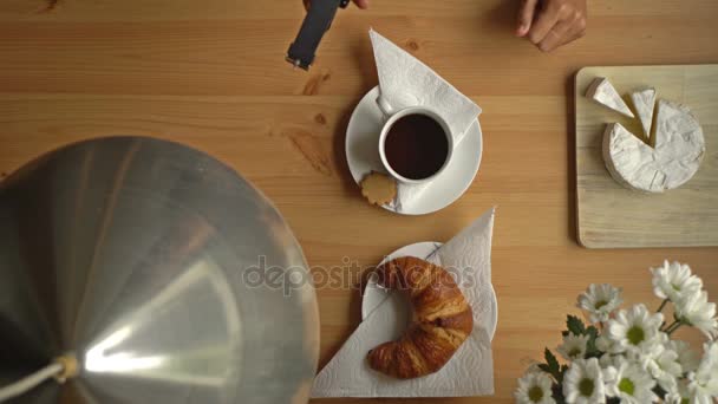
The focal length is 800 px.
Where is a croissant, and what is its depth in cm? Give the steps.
Location: (426, 320)
Endpoints: (415, 377), (430, 262)
Apparent size = sqrt((430 - 415)^2 + (377 - 262)^2) = 116 px
Real size: about 12.5 cm
Distance from the camera = focal length * real size / apparent size = 800 * 12.5 / 116 = 86.2 cm
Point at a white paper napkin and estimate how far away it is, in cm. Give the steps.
Location: (385, 325)
Endpoints: (312, 396), (491, 233)
Apparent size = sqrt((491 - 312)^2 + (396 - 233)^2) = 242 px
Real size: about 26.8 cm
Distance from the camera = focal length * real size / apparent size = 800 * 26.8 / 242 = 88.6 cm
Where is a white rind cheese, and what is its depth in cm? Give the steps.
Location: (660, 157)
Endpoints: (608, 169), (702, 134)
Apparent size = sqrt((702 - 608)^2 + (169 - 134)^2) = 100 px
Real size: about 11.1 cm
Distance from the camera = focal length * real size / apparent size = 800 * 11.1 / 100 = 88.8 cm
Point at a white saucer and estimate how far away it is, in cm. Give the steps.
Location: (371, 160)
Endpoints: (346, 131), (470, 183)
Apparent size = sqrt((470 - 346)^2 + (183 - 131)^2) = 134 px
Real size: about 15.1 cm
Distance from the camera = focal length * real size / apparent size = 800 * 15.1 / 134 = 90.1 cm
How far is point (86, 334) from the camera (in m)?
0.502
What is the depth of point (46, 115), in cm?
91.3
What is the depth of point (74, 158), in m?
0.544
